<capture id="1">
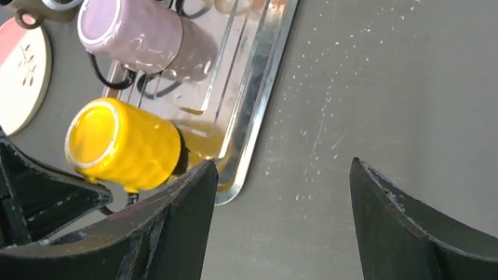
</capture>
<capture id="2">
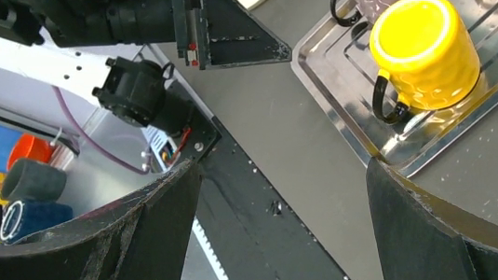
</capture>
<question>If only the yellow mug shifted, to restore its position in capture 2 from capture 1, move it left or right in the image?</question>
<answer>right</answer>
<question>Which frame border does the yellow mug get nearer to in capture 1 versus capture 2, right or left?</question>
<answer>left</answer>
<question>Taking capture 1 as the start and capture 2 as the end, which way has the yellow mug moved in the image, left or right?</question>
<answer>right</answer>
